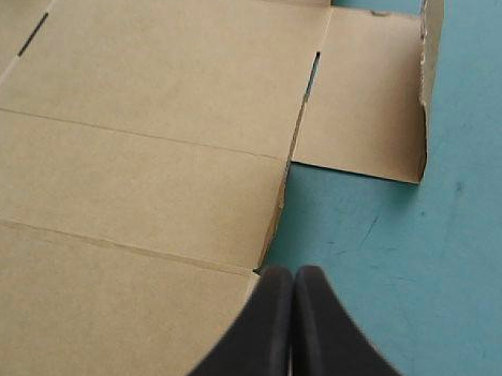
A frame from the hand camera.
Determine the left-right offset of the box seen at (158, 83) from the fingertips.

Left 4.6 in

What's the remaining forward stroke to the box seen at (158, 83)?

14.2 in

